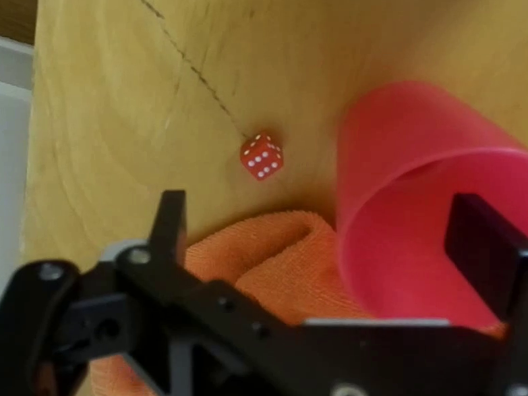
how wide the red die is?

~1.9cm

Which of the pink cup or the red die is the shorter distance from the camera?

the pink cup

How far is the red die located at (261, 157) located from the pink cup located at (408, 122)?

~7.3cm

